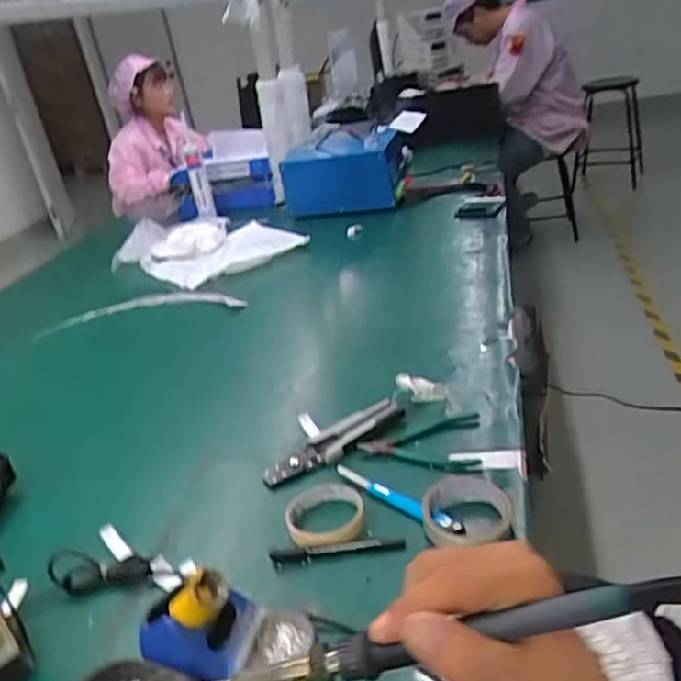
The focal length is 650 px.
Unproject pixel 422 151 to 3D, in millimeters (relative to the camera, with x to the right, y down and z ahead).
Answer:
(265, -609, 2112)

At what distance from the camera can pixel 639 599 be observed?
0.963ft

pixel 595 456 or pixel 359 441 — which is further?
pixel 595 456

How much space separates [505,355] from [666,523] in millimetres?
1054

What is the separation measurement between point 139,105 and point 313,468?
1741 mm

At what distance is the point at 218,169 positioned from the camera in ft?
5.860

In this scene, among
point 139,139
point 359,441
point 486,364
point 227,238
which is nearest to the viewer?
point 359,441

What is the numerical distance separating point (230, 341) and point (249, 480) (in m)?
0.637

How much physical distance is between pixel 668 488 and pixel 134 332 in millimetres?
1360

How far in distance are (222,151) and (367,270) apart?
34.80 inches

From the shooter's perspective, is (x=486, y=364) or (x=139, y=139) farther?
(x=139, y=139)

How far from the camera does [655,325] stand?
91.51 inches

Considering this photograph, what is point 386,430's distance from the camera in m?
0.809

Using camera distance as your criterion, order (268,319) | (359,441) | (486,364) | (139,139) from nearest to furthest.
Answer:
1. (359,441)
2. (486,364)
3. (268,319)
4. (139,139)

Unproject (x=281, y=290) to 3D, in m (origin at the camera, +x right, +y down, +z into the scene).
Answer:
(-0.126, -0.107, 1.394)

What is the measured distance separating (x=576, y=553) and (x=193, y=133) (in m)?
1.767

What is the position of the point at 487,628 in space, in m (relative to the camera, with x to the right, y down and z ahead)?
(0.068, 0.134, 0.304)

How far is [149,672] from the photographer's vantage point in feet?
1.830

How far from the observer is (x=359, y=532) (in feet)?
2.230

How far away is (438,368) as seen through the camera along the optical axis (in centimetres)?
94.5

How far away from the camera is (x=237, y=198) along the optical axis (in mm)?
1771

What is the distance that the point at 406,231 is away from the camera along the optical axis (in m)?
1.484

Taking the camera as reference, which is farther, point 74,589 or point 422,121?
point 422,121
